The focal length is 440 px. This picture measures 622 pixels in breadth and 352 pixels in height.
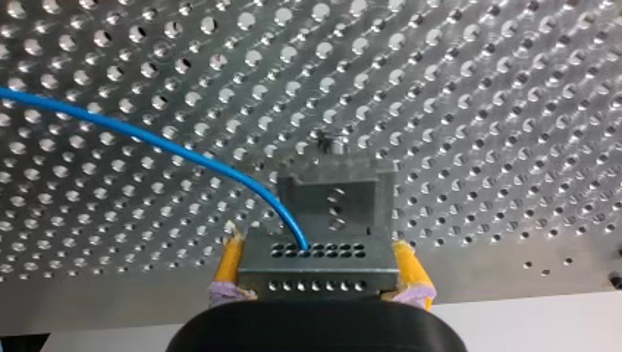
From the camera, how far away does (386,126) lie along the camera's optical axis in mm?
273

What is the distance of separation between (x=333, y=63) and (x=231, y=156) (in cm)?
8.9

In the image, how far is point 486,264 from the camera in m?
0.338

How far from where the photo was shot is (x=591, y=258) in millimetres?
335

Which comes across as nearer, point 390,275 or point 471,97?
point 390,275

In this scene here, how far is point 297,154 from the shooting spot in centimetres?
28.5

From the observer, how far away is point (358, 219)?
170mm

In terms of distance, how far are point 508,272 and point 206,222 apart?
0.762 ft

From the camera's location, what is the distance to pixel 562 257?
0.334 metres

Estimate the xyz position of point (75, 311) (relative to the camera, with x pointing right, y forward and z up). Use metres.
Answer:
(-0.198, 0.370, -0.103)

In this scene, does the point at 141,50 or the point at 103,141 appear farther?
the point at 103,141

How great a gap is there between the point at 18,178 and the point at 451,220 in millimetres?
297

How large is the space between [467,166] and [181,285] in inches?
9.20

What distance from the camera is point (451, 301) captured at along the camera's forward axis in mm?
363

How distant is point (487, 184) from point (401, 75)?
101 mm

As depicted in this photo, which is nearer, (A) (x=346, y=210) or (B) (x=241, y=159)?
(A) (x=346, y=210)

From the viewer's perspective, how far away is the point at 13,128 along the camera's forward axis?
10.81 inches

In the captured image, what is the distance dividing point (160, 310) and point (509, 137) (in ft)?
0.978

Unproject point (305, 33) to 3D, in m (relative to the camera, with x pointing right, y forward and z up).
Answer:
(-0.004, 0.241, 0.085)

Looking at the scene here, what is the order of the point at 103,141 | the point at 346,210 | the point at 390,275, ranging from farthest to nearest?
the point at 103,141 > the point at 346,210 > the point at 390,275

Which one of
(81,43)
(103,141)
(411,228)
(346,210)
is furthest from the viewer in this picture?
(411,228)

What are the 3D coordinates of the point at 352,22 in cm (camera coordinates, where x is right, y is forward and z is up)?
(2.1, 23.8, 8.9)

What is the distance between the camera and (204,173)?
0.293m
